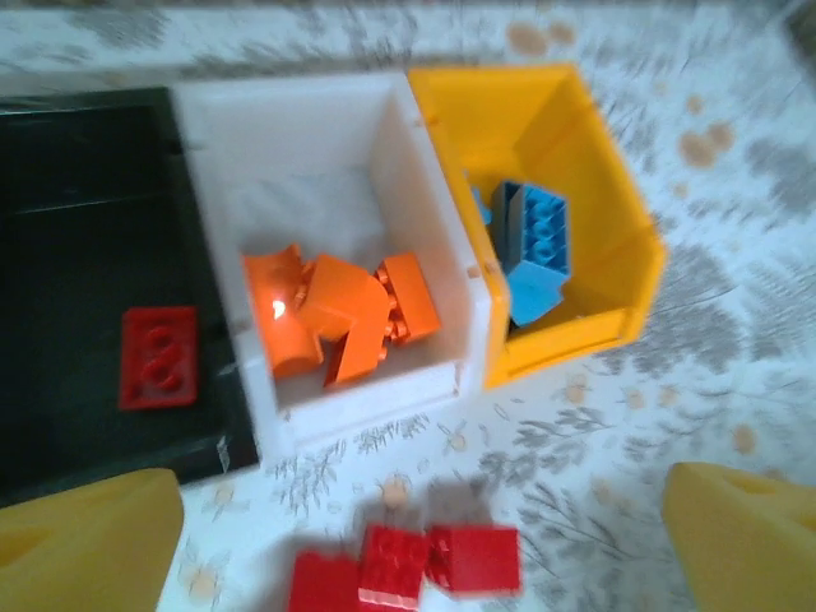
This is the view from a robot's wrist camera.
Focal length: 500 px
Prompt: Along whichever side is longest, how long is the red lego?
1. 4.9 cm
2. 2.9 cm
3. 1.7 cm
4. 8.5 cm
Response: 1

